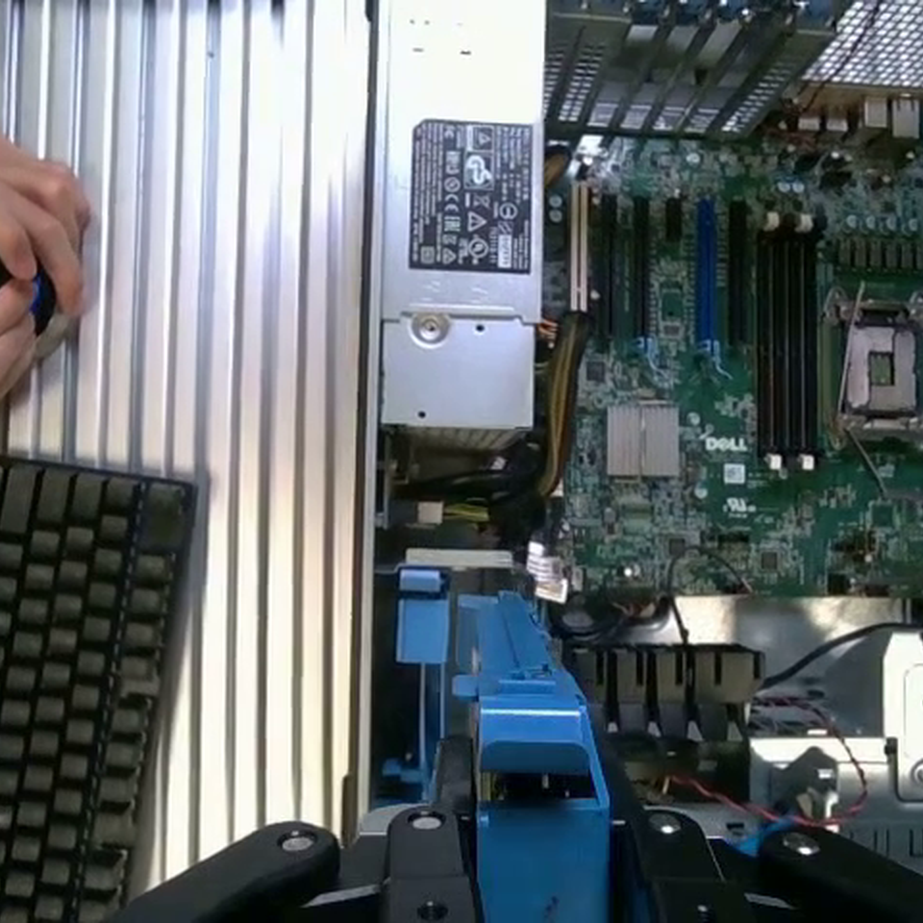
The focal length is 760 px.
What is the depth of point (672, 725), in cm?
37.3
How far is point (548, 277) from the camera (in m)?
0.46
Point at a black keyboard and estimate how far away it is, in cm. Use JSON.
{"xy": [72, 558], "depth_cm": 42.2}
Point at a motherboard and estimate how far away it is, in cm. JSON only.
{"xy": [798, 383], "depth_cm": 46.2}
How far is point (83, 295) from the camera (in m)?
0.46
